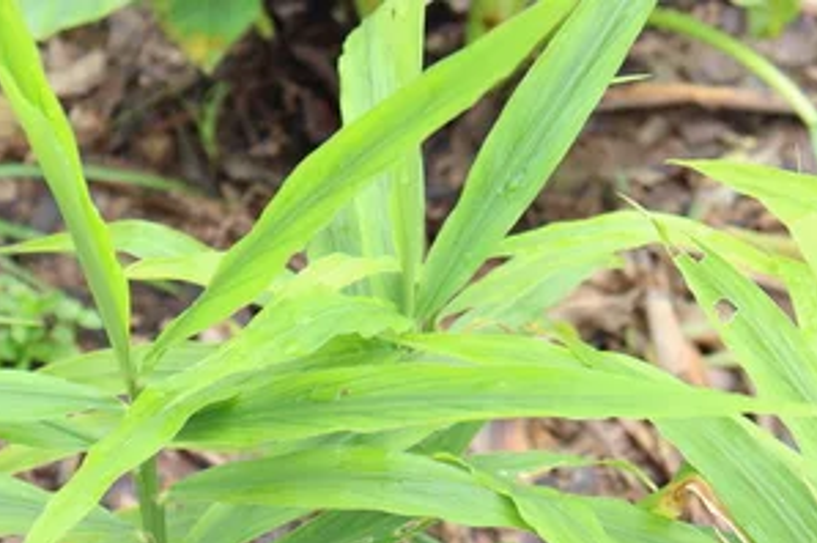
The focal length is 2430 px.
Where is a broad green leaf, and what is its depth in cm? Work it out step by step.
Position in the image: (442, 399)
Edge pixels: (185, 426), (777, 409)
Span in the image = sqrt((777 - 185)^2 + (426 - 409)^2) = 592 px
True span ≈ 17.4 cm
Distance = focal length * true span / span in the image = 2430 * 17.4 / 592 = 71.4 cm
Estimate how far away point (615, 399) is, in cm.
68.6
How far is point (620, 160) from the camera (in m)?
1.284
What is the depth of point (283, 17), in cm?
129.0
